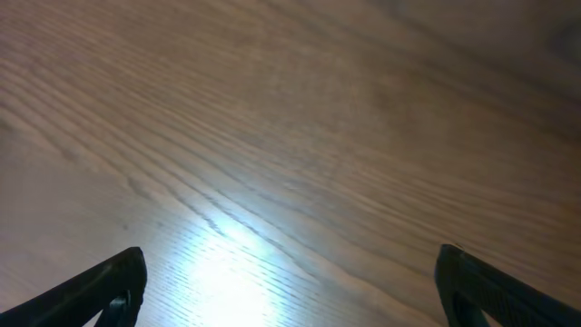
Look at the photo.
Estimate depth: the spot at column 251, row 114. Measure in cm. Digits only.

26.4

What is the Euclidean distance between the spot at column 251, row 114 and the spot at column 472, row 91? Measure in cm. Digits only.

18.2

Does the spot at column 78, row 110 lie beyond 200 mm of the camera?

Yes

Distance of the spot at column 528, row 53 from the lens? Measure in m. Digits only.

0.223

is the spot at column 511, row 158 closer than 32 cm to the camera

Yes

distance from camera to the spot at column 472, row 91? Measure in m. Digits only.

0.231

